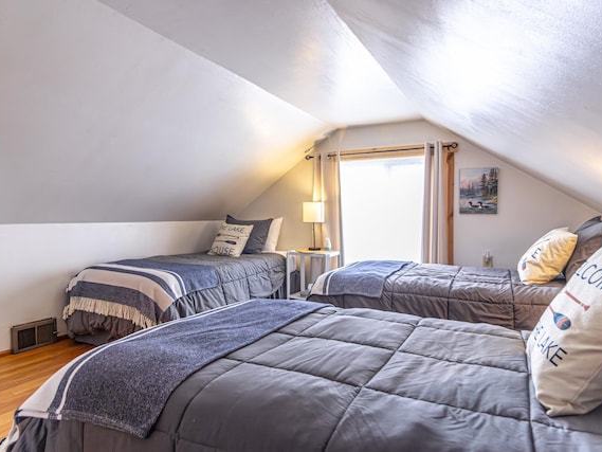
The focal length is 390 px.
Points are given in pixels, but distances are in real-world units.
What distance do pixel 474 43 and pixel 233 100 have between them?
231 cm

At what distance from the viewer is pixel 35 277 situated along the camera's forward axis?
3.24 m

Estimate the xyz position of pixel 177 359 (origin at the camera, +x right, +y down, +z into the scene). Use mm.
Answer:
(-386, 416, 1214)

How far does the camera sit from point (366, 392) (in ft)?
3.44

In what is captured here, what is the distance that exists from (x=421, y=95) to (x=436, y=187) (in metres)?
1.57

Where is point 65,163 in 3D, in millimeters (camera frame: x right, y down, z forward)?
(-1746, -461, 2868)

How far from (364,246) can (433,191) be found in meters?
1.07

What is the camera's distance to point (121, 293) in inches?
122

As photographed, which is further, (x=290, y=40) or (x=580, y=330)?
(x=290, y=40)

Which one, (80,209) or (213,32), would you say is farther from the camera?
(80,209)

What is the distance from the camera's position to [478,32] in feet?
3.83

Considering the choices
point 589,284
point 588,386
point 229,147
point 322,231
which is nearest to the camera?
point 588,386

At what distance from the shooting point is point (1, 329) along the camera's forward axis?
3039 millimetres

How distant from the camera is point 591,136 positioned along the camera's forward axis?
1523 mm

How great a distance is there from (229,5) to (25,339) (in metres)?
3.01

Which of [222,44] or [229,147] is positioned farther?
[229,147]

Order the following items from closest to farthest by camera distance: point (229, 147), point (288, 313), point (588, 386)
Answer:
1. point (588, 386)
2. point (288, 313)
3. point (229, 147)

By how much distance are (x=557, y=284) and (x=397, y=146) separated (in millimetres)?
2426

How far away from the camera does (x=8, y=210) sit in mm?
2947

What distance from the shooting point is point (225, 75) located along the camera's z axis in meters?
2.88

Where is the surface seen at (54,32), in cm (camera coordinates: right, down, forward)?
(-125, -98, 196)

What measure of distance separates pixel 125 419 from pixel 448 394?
0.87 m

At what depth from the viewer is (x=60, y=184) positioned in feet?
9.98
